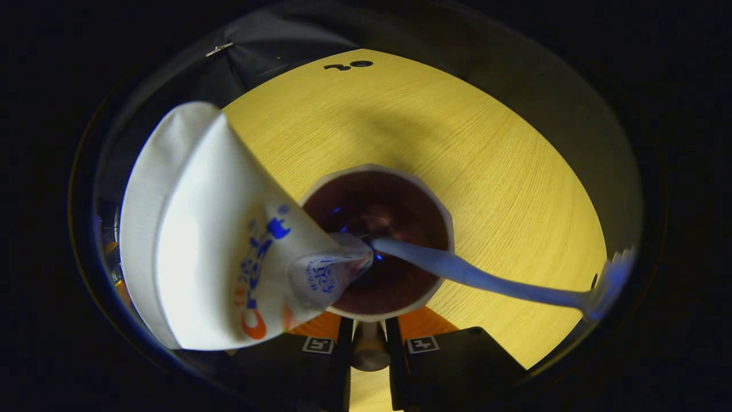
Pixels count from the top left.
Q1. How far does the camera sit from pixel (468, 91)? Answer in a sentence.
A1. The distance between the camera and pixel (468, 91) comes out to 0.252 meters.

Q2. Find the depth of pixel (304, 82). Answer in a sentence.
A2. In this image, the depth of pixel (304, 82) is roughly 0.283 meters.

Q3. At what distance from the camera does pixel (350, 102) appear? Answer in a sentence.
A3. Pixel (350, 102) sits 0.249 meters from the camera.

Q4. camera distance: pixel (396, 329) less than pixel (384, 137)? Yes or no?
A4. Yes.

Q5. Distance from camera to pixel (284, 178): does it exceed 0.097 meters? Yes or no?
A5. Yes.

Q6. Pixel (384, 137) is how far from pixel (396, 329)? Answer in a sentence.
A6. The distance from pixel (396, 329) to pixel (384, 137) is 0.229 meters.

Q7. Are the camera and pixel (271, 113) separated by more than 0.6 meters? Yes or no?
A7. No.

